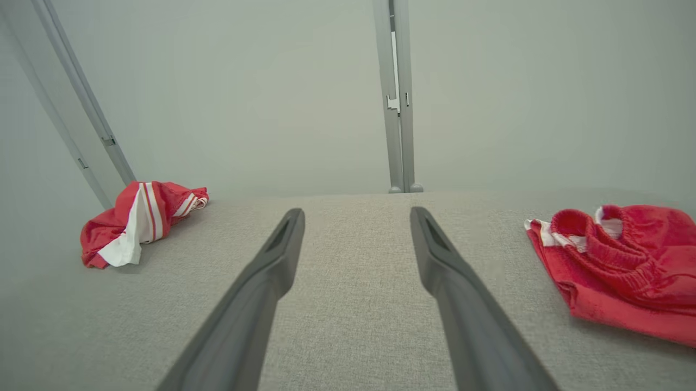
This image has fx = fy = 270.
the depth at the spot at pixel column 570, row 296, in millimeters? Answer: Estimated at 224 millimeters.
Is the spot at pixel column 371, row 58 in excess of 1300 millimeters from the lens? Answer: nope
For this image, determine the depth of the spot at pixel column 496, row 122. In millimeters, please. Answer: Its depth is about 618 millimeters.
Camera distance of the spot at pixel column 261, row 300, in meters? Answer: Approximately 0.070 meters.
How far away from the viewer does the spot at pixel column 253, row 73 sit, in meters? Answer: Estimated at 0.661 meters.
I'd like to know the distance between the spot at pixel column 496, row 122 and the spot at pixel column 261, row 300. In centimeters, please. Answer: Somewhere around 68.9 centimeters.
